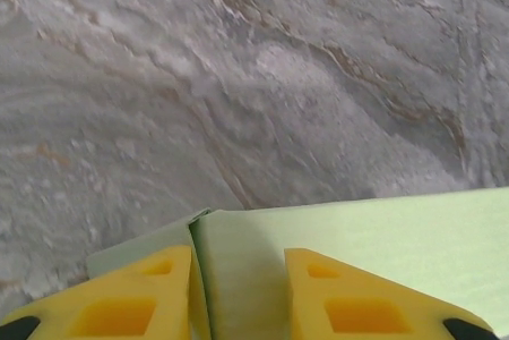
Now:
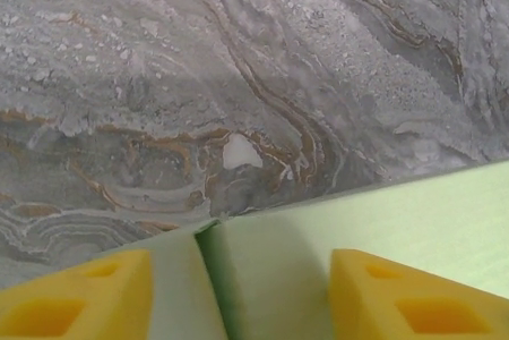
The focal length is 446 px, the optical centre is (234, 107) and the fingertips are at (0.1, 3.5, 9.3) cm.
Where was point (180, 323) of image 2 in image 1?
out of view
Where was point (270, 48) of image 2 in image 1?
[261, 150]
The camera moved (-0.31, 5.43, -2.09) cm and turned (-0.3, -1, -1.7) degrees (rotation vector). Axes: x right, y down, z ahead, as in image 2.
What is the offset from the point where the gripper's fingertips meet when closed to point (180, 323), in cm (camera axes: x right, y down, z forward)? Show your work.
In image 1: out of view, so can't triangulate
Estimated depth ≈ 9.2 cm
Right of the camera = (x − centre x) × depth / focal length = (180 − 234) × 9.2 / 446 = -1.1 cm
Down from the camera = (y − centre y) × depth / focal length = (323 − 107) × 9.2 / 446 = 4.5 cm
Offset = (right, down, depth) − fingertips = (-1.1, 4.5, 9.2) − (0.1, 3.5, 9.3) = (-1.2, 1.0, -0.1) cm
Between the fingers? yes
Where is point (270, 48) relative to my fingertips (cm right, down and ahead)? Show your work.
In image 1: (261, 150)
Lens distortion: small
Corrected for the turn = (261, 150) rotated by (0.3, 1, 1.7) degrees = (268, 149)
Parallax in y = 149 − 48 = 101 px
Pixels from centre = 149 − 107 = 42 px
Depth = (focal length × move down − pixels from centre × move ahead) / parallax = (446 × 5.43 − 42 × (-2.09)) / 101 = (2421.78 − (-87.78)) / 101 = 2509.56 / 101 = 24.8 cm
Right of the camera = (x − centre x) × depth / focal length = (270 − 234) × 24.8 / 446 = 2.0 cm
Down from the camera = (y − centre y) × depth / focal length = (48 − 107) × 24.8 / 446 = -3.3 cm
Offset = (right, down, depth) − fingertips = (2.0, -3.3, 24.8) − (0.1, 3.5, 9.3) = (1.9, -6.8, 15.5) cm
Between the fingers? no
